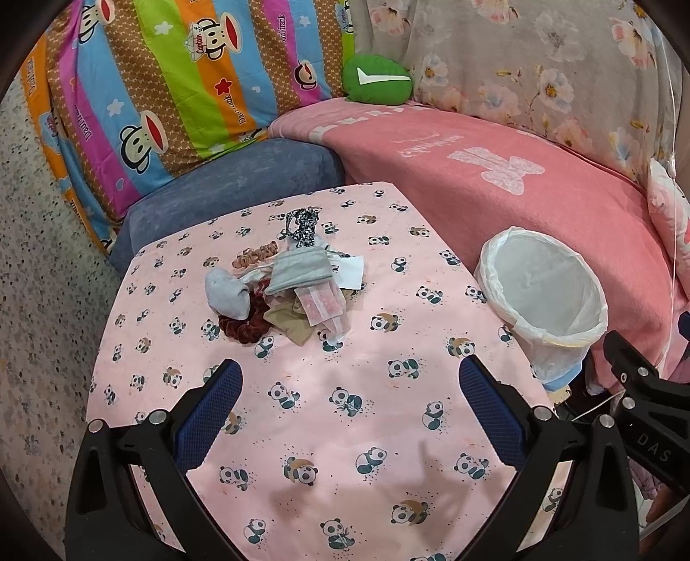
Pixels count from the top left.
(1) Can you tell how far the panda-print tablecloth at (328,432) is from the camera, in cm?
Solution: 24.0 cm
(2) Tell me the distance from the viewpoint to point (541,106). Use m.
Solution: 0.647 m
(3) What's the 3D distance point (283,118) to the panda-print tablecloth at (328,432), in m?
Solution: 1.135 m
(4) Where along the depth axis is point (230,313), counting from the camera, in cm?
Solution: 29.8 cm
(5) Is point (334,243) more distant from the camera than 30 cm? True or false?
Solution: True
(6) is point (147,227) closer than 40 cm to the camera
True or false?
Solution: False
